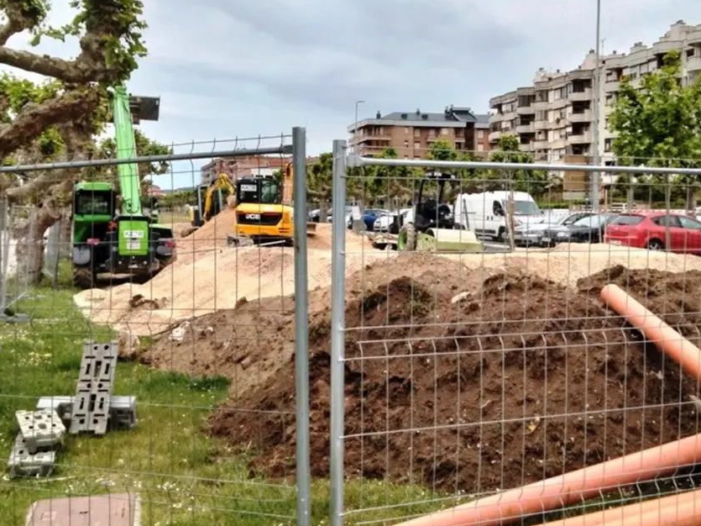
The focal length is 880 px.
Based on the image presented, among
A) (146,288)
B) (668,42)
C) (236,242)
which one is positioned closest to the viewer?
(236,242)

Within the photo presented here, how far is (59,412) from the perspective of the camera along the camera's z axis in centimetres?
733

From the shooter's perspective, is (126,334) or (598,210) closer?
(598,210)

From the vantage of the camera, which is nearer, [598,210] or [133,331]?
[598,210]

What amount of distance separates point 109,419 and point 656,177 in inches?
189

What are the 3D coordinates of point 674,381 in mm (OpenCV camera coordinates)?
(2338, 858, 6345)

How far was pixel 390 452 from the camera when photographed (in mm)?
6148

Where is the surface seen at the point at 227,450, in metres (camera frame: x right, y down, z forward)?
(-0.94, 1.45, 6.73)

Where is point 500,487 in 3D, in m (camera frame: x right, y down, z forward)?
(0.96, 1.43, 5.58)

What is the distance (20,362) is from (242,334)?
2.81 metres

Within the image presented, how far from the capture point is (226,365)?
1004 centimetres

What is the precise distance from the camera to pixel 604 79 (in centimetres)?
7951

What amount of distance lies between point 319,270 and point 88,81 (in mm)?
6937

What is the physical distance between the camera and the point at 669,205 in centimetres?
467

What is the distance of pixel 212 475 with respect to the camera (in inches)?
241

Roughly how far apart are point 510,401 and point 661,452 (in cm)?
129

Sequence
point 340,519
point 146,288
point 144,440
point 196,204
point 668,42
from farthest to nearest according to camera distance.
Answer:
point 668,42 > point 146,288 > point 144,440 > point 196,204 > point 340,519

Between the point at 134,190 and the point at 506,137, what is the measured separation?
2217 inches

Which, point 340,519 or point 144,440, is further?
point 144,440

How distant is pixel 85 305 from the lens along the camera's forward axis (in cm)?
628

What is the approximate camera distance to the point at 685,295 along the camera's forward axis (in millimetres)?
7521

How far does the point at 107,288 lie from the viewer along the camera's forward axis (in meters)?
10.9

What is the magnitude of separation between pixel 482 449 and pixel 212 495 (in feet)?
6.24
